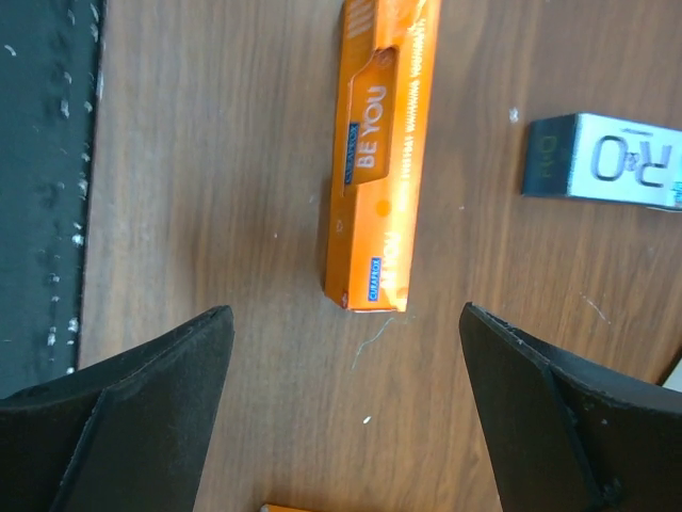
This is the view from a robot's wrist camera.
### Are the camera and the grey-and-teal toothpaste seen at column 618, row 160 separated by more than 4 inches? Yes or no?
Yes.

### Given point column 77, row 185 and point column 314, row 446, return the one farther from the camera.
Point column 314, row 446.

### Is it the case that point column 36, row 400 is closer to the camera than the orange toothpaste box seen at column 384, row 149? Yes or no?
Yes.

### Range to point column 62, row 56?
7.0 inches.

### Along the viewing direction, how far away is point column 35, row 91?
7.0 inches.

